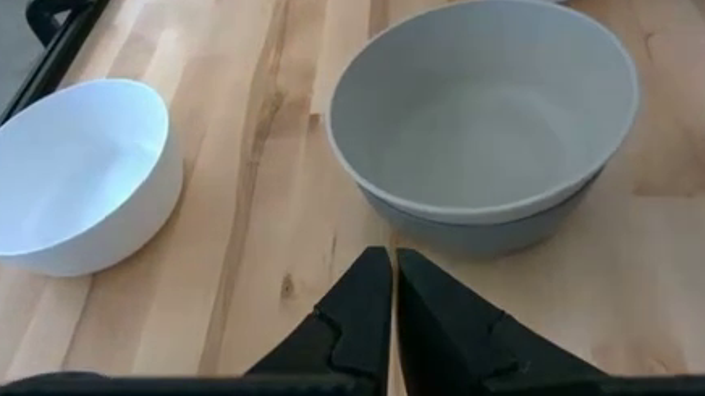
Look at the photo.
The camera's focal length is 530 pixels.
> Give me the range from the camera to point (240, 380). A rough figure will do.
~4 centimeters
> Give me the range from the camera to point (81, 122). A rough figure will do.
~42 centimeters
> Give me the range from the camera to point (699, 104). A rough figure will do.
~37 centimeters
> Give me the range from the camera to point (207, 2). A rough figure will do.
~57 centimeters
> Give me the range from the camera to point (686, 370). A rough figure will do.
~27 centimeters
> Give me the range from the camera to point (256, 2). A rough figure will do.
~55 centimeters
